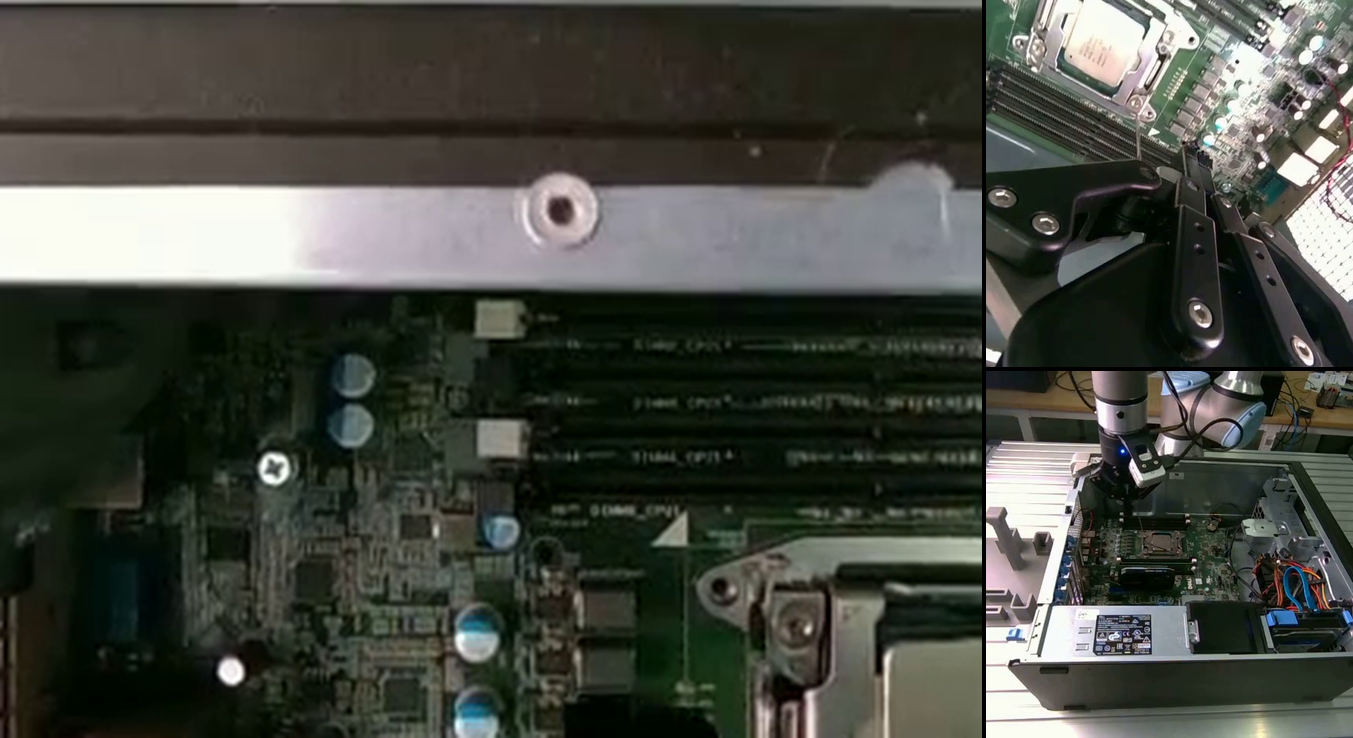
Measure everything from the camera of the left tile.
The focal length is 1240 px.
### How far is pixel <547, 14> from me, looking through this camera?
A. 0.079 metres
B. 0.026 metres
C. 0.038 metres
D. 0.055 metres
A. 0.079 metres

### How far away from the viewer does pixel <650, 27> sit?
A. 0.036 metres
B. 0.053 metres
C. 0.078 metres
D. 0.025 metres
C. 0.078 metres

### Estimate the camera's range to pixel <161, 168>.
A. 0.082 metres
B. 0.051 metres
A. 0.082 metres

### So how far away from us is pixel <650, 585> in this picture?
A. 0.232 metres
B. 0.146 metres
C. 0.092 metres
A. 0.232 metres

